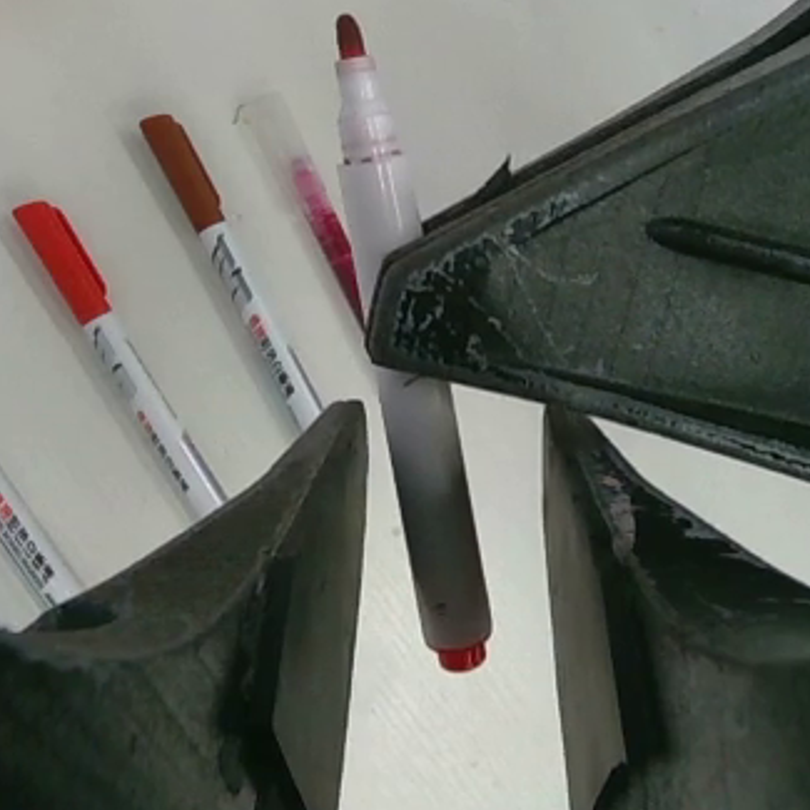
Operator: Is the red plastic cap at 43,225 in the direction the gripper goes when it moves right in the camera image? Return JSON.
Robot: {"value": "no"}
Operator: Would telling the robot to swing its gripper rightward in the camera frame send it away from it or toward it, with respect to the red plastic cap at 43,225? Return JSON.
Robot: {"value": "away from it"}
